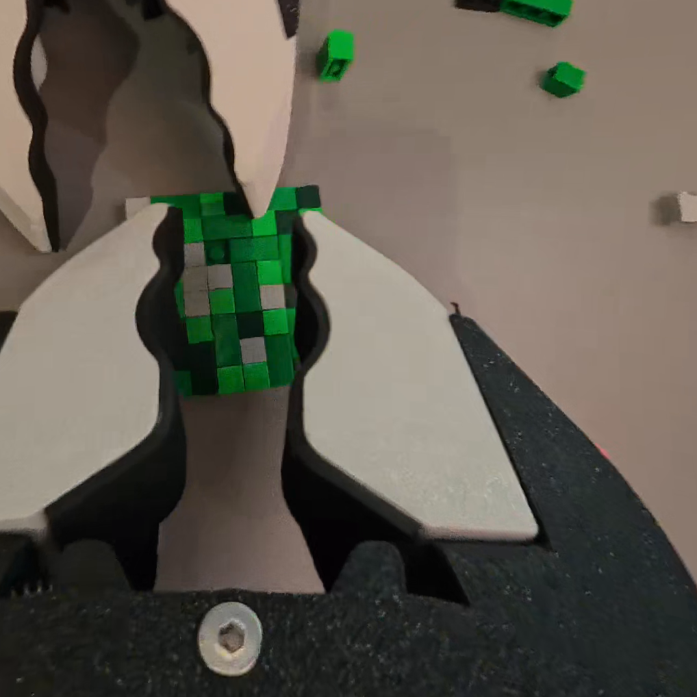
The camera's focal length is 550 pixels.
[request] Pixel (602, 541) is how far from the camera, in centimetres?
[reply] approx. 7.3 cm
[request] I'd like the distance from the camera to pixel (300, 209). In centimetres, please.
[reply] approx. 18.0 cm
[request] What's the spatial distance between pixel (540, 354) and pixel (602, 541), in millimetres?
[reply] approx. 142 mm
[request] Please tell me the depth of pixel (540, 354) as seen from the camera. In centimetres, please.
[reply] approx. 20.9 cm
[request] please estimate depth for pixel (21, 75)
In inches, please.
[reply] approx. 4.7 in
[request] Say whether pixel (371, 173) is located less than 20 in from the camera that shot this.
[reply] yes
